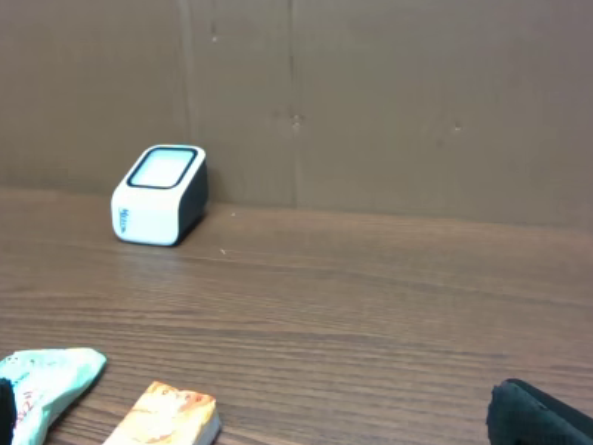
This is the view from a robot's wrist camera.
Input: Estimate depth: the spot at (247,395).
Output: Roughly 0.343m
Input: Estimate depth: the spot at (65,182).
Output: Roughly 0.753m
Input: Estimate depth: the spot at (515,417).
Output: Roughly 0.089m
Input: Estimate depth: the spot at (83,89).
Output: Roughly 0.672m
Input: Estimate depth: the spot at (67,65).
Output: Roughly 0.662m
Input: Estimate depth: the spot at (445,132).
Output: Roughly 0.572m
